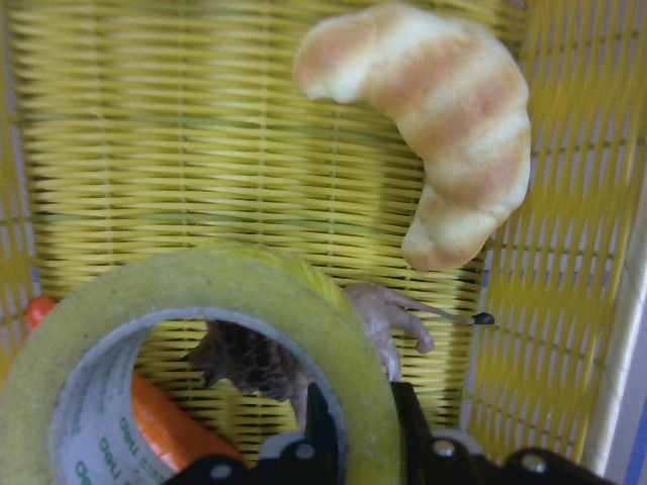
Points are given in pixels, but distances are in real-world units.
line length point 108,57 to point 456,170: 14.8 cm
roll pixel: 232,289
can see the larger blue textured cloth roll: no
